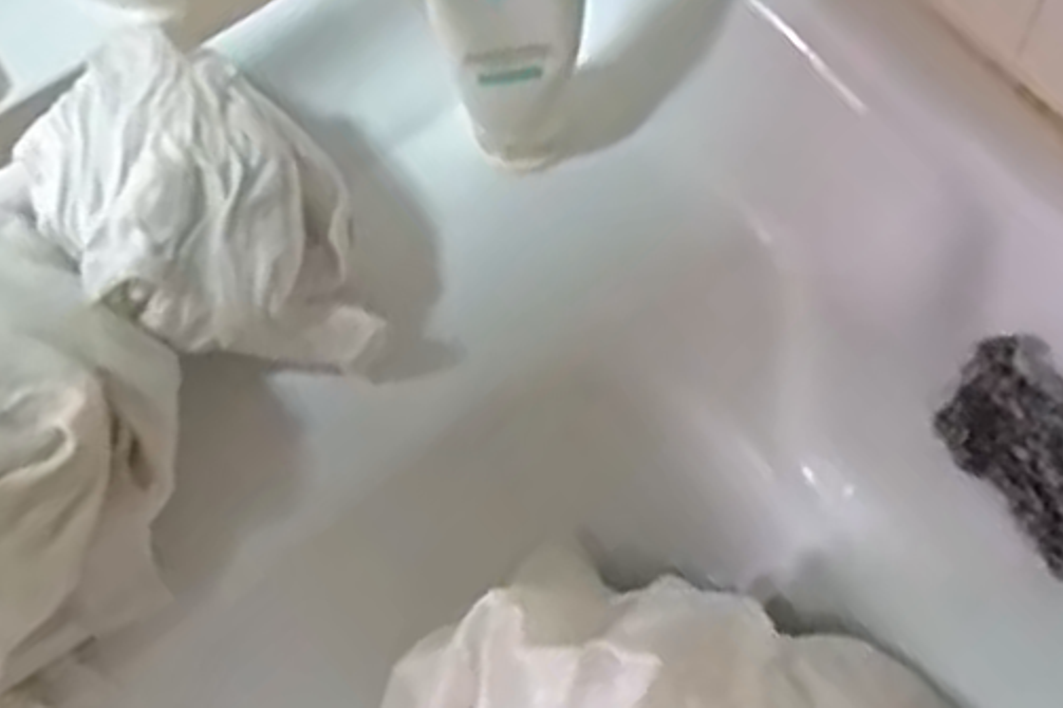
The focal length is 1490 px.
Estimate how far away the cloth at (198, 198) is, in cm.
50.4
